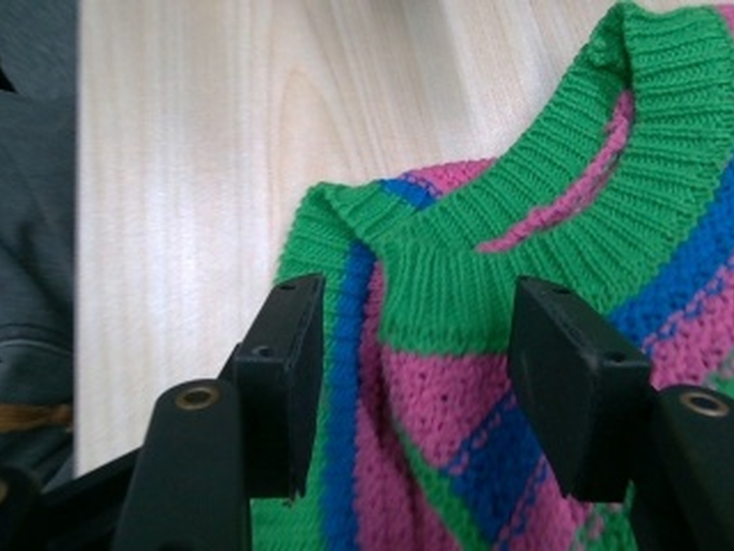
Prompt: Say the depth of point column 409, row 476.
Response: 4.6 inches

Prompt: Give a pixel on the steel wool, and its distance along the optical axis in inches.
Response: I can't tell, because I don't see any steel wool.

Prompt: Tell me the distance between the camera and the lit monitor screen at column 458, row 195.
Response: This photo doesn't show any lit monitor screen.

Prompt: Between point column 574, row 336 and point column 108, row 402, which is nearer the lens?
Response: Point column 574, row 336

